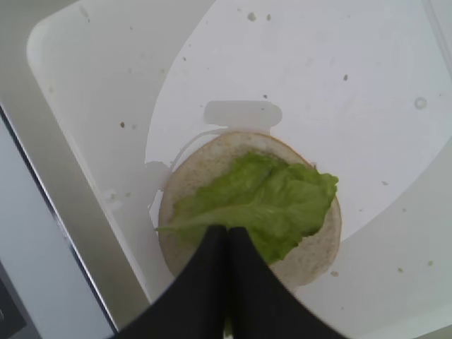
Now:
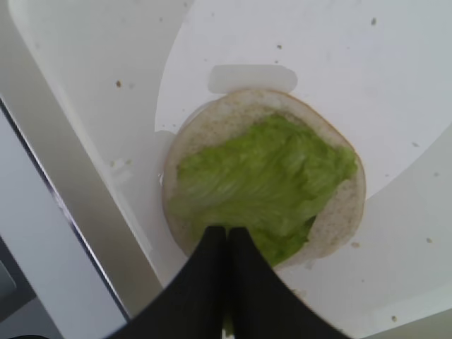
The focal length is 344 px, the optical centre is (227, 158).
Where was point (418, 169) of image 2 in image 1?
[388, 205]
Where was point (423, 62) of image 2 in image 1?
[388, 112]
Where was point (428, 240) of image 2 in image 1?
[399, 269]
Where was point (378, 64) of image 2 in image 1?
[350, 113]
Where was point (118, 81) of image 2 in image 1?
[122, 123]
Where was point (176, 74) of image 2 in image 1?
[174, 117]
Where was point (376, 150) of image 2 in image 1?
[350, 187]
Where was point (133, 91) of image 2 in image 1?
[136, 131]
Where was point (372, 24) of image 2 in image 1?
[345, 79]
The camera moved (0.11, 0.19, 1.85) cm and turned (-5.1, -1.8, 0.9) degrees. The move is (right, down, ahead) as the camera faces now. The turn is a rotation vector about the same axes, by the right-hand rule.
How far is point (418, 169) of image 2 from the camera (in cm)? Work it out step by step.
In image 1: (388, 205)
Lens distortion: small
Corrected for the turn = (388, 205) rotated by (5.1, 1.8, -0.9) degrees = (401, 172)
Disparity in x = 401 - 418 = -17 px
Pixels from centre = 401 - 227 = 174 px
Depth = (focal length * move right - pixels from centre * move ahead) / disparity = (344 * 0.11 - 174 * 1.85) / (-17) = (37.84 - 321.9) / (-17) = -284.06 / (-17) = 16.7 cm
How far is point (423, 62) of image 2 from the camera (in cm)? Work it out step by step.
In image 1: (388, 112)
Lens distortion: small
Corrected for the turn = (388, 112) rotated by (5.1, 1.8, -0.9) degrees = (403, 77)
Disparity in x = 403 - 423 = -20 px
Pixels from centre = 403 - 227 = 176 px
Depth = (focal length * move right - pixels from centre * move ahead) / disparity = (344 * 0.11 - 176 * 1.85) / (-20) = (37.84 - 325.6) / (-20) = -287.76 / (-20) = 14.4 cm
